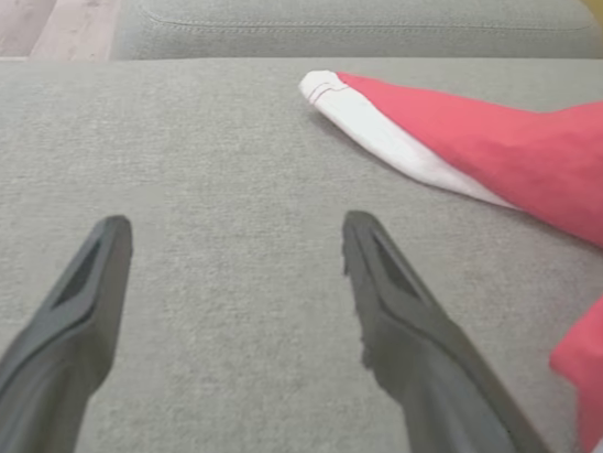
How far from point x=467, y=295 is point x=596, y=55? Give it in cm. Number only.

53.3

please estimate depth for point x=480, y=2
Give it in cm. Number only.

59.0

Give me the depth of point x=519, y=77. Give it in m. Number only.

0.385

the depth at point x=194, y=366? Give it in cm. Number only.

18.7

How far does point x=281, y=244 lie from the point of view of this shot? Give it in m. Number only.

0.231

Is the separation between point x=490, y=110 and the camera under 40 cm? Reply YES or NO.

YES

